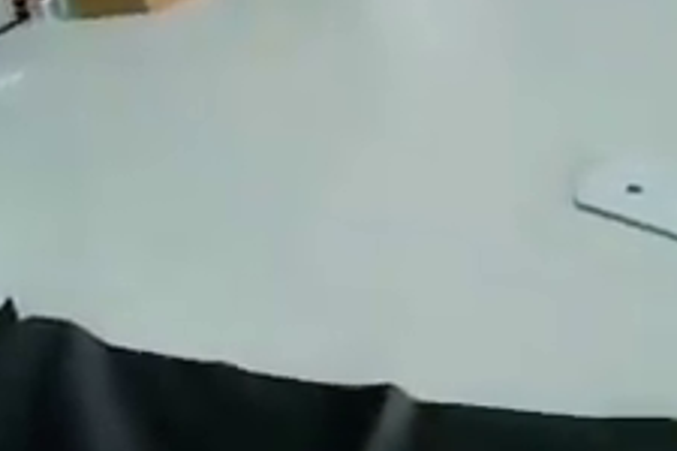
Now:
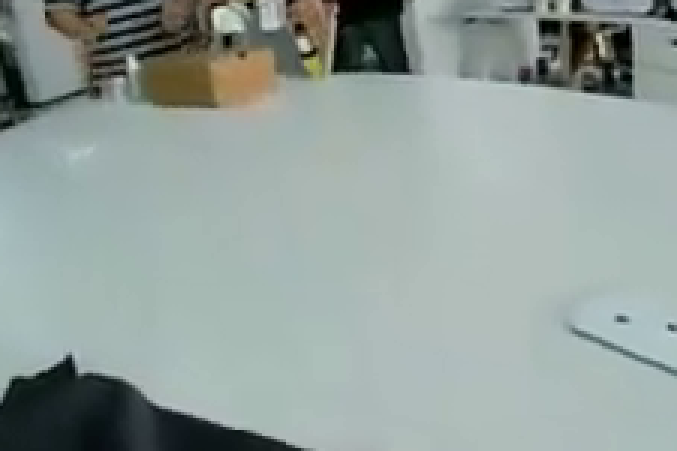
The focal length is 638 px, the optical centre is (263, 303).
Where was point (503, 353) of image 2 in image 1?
[507, 237]
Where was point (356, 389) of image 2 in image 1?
[342, 296]
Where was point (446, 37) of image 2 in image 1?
out of view
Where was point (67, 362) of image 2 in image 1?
[7, 307]
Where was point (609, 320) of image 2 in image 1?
[619, 191]
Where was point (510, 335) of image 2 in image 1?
[510, 216]
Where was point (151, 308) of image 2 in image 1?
[97, 231]
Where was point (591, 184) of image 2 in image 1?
[568, 48]
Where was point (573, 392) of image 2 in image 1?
[595, 277]
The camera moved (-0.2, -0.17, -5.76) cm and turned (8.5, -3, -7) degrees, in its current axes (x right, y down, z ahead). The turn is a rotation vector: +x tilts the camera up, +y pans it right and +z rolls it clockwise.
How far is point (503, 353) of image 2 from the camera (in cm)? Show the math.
Same point in image 1: (507, 237)
Lens distortion: too large to triangulate
Depth ≈ 35.6 cm
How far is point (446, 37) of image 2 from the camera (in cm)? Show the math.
Same point in image 1: out of view, so can't triangulate
Depth ≈ 246.8 cm
